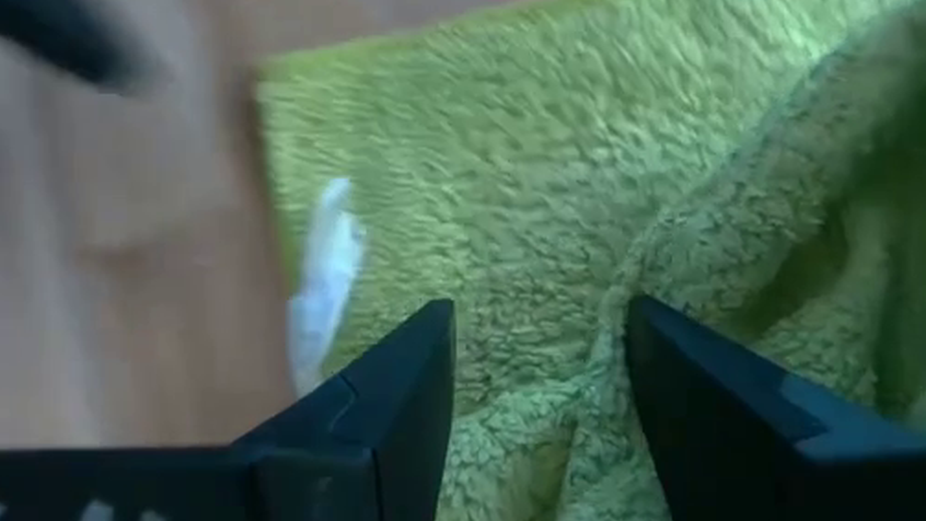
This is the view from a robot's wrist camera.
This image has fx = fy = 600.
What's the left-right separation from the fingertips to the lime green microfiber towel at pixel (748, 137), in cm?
4.0 cm to the right
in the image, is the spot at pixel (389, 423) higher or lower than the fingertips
lower
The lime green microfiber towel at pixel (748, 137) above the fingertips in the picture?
yes
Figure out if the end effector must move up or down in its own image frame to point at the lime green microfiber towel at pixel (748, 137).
up
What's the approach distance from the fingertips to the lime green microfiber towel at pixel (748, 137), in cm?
1.7 cm
